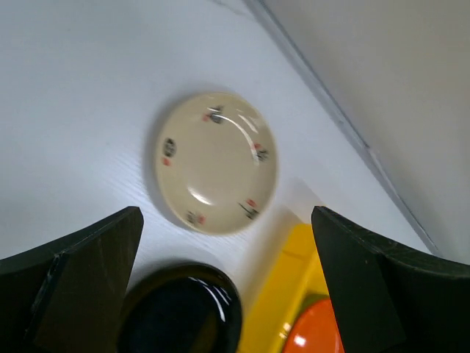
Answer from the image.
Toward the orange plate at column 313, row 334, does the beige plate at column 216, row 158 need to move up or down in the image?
down
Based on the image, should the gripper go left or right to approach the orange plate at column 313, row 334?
right
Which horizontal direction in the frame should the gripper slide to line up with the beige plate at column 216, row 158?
left
